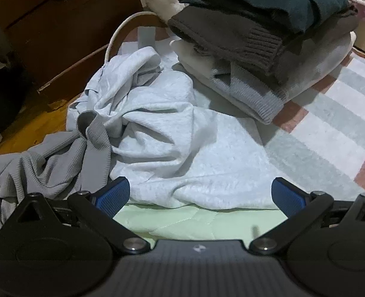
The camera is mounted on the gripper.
Along the camera's viewing axis, the crumpled light grey sweatshirt at pixel (166, 137) is 29.0 centimetres out.
The camera is separated from the darker grey ribbed garment at pixel (32, 170) by 28.7 centimetres.
Of the pale green cloth at pixel (196, 220) and point (84, 251), nearest the camera position is point (84, 251).
The depth of point (120, 26) is 46.0 centimetres.
The estimated distance from the pale green cloth at pixel (196, 220) to the crumpled light grey sweatshirt at pixel (166, 137) is 11.2 centimetres.
The real-world distance between the darker grey ribbed garment at pixel (32, 170) and point (120, 26) is approximately 37.6 centimetres.
In terms of distance to the camera, between point (183, 35) and point (359, 182) the larger belongs to point (183, 35).
The depth of point (39, 159) is 31.2 centimetres.
